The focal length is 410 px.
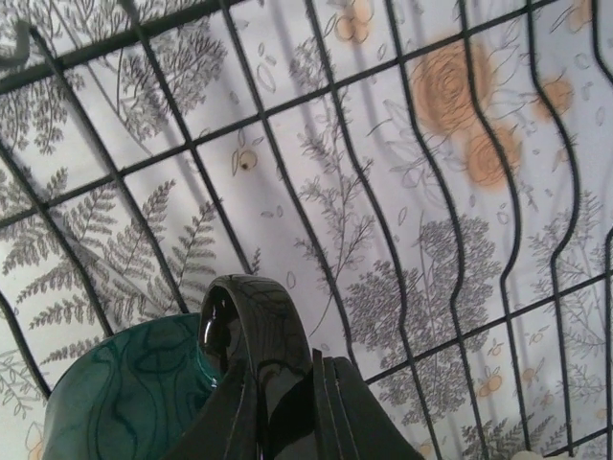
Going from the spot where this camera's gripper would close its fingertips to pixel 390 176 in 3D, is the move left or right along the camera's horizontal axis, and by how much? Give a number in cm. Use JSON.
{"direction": "right", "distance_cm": 4.0}

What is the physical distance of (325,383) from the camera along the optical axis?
0.072 m

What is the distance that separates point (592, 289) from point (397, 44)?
0.192 m

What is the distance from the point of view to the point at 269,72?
155 mm

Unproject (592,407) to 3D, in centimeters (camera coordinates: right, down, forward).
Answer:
(19.7, 12.3, 29.2)

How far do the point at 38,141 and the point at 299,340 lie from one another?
0.119m

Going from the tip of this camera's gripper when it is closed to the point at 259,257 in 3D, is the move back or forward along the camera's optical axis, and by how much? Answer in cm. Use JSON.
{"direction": "forward", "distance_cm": 8.5}

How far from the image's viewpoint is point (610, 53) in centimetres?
19.8

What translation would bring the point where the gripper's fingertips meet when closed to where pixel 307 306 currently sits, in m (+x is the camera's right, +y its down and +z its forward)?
(0.004, 0.001, 0.101)

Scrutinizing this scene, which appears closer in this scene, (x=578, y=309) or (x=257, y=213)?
(x=257, y=213)

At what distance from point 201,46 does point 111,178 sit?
59mm

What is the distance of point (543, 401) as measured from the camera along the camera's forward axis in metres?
0.273

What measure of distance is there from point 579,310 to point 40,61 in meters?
0.299

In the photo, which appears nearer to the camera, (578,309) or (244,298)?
(244,298)

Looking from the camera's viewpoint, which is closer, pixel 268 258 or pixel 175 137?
pixel 175 137

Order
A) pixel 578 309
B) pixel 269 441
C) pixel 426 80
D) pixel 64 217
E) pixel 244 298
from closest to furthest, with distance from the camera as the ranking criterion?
pixel 269 441 < pixel 244 298 < pixel 64 217 < pixel 426 80 < pixel 578 309

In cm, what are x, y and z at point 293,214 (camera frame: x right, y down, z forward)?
(-0.6, -0.7, 17.8)

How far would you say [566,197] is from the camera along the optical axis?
0.220 m

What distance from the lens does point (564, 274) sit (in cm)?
23.9

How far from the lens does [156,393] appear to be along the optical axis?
118mm

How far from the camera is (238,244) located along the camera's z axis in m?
0.175

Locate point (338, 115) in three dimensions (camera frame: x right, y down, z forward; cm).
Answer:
(1.3, -4.7, 16.9)

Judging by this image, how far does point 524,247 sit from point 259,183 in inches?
5.83

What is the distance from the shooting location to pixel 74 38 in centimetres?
13.3

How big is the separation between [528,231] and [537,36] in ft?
0.307

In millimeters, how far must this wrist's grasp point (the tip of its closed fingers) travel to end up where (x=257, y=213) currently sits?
90

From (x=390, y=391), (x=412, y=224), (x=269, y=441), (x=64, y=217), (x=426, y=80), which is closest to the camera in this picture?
(x=269, y=441)
